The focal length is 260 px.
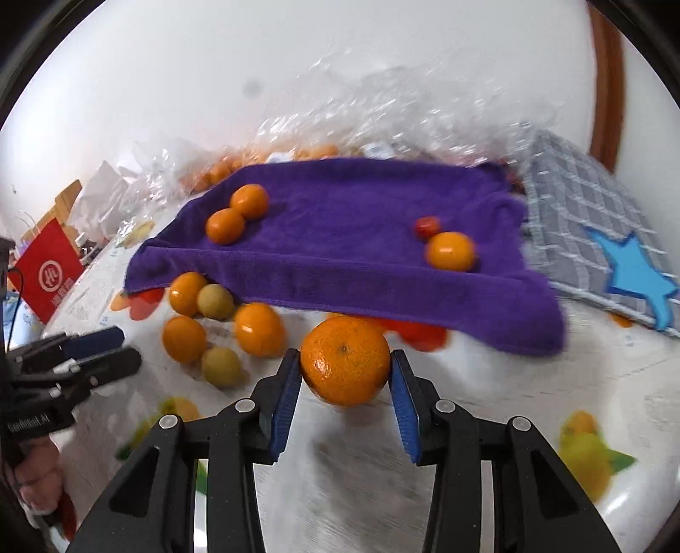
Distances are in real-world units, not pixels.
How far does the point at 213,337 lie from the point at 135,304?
0.390 ft

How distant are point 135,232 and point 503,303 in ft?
1.551

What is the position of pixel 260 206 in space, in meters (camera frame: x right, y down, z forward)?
(-0.089, -0.088, 0.261)

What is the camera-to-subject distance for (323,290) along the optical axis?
167 millimetres

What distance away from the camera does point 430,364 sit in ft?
0.468

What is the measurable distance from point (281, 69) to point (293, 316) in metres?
0.458

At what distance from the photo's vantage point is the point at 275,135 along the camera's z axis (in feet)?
1.261

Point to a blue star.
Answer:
(632, 271)

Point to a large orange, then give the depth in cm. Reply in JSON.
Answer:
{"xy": [345, 361], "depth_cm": 10.2}

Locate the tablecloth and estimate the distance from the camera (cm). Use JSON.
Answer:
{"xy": [488, 404], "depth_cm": 11.8}

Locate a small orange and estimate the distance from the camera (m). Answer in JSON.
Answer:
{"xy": [450, 252], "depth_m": 0.170}

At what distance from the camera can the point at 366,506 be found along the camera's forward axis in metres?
0.090

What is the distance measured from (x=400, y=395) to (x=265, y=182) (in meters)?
0.327

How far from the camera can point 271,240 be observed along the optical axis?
0.242 m

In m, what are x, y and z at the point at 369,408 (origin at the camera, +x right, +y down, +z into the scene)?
(0.014, 0.063, 0.128)

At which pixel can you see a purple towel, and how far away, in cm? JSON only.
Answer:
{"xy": [361, 238], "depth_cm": 22.8}

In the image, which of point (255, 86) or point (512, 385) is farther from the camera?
point (255, 86)

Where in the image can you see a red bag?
[46,268]

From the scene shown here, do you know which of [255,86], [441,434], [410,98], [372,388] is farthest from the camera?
[255,86]

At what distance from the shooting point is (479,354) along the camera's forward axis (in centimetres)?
14.2

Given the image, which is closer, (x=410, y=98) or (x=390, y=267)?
(x=390, y=267)

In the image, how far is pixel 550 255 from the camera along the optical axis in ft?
0.545

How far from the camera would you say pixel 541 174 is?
223 mm
